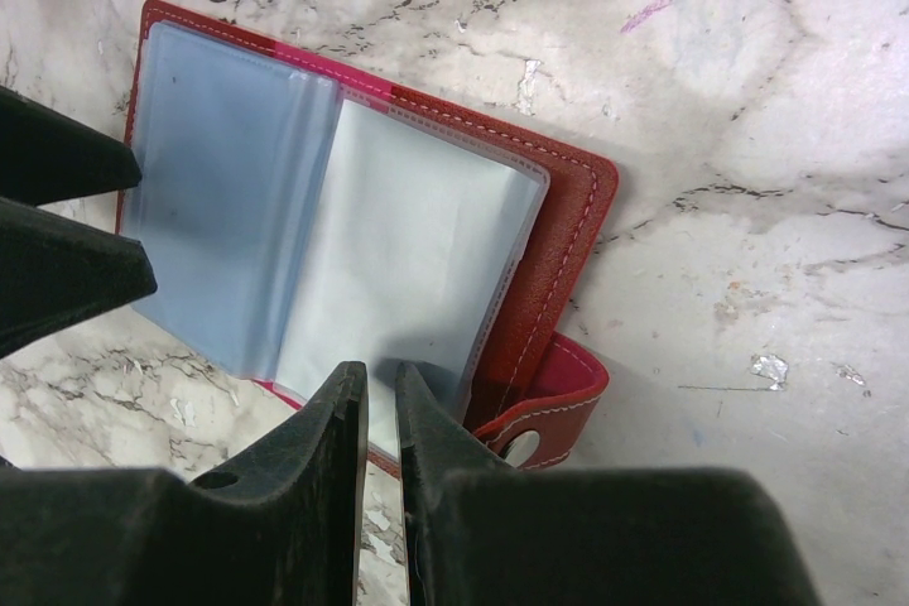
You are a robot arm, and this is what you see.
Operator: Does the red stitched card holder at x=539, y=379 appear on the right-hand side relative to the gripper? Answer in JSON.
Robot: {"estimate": true}
